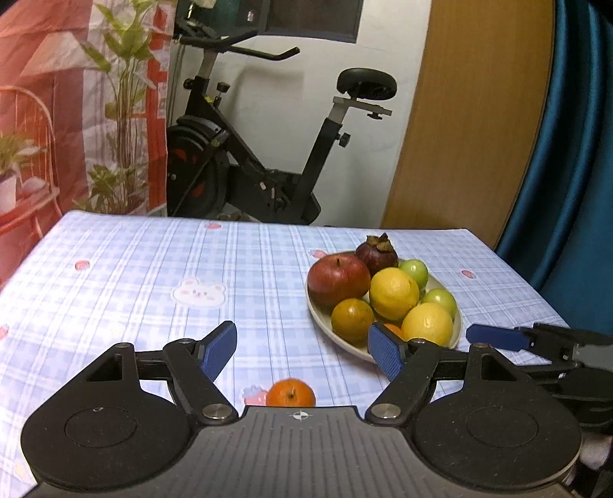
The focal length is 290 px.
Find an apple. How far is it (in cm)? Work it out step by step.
Pixel: (339, 277)
Edge pixels: (308, 289), (367, 267)
Span in the image = √((367 - 308)² + (289 - 267)²) = 63 px
Real span ≈ 6.8 cm
Depth = focal length × real span / span in the image = 290 × 6.8 / 63 = 31.3 cm
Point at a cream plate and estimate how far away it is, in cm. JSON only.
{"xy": [322, 317], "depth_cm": 30.0}
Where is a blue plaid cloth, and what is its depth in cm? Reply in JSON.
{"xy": [100, 282], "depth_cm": 29.9}
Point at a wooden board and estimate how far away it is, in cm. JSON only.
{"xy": [486, 64], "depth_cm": 41.5}
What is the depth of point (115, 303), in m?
0.277
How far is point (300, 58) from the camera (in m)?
1.036
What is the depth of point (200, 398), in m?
0.065
